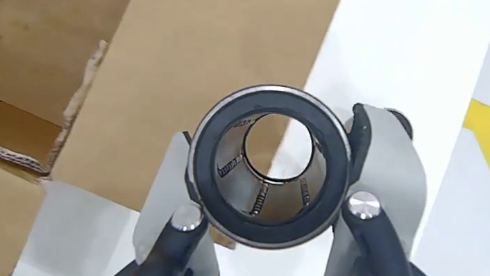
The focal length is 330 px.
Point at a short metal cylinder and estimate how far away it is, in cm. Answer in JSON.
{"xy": [231, 186], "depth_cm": 10.8}
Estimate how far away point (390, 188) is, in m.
0.089
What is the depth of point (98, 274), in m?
0.341
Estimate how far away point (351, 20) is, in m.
0.379
